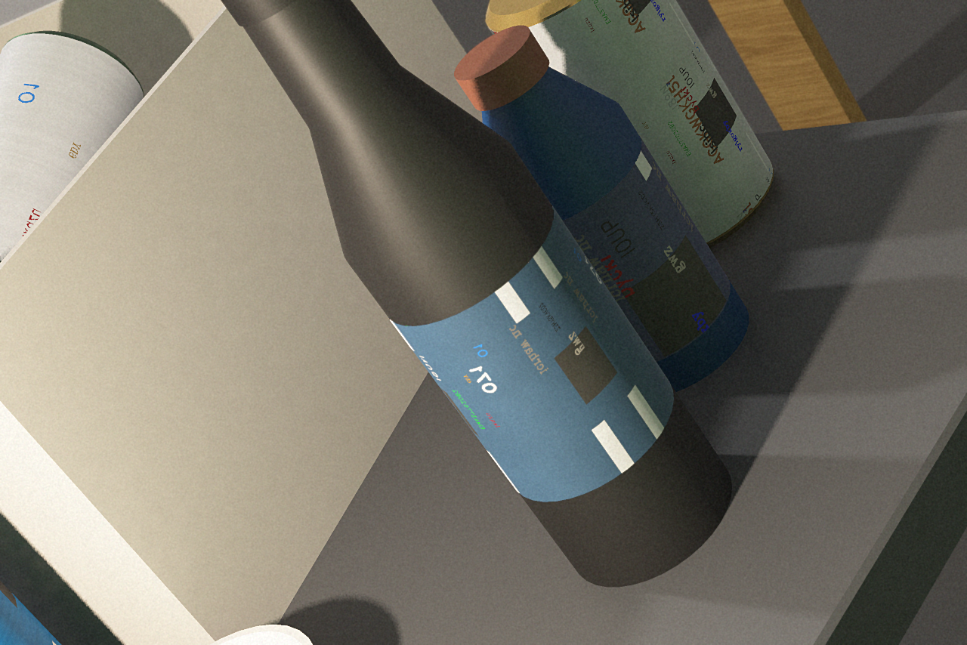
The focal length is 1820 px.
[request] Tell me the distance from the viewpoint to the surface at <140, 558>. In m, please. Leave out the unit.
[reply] 0.635
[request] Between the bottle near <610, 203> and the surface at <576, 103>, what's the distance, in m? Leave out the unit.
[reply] 0.036
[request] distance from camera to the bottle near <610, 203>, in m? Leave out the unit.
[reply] 0.615
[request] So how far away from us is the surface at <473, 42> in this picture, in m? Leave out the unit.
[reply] 3.840
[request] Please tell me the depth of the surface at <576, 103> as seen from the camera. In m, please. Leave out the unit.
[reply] 0.613
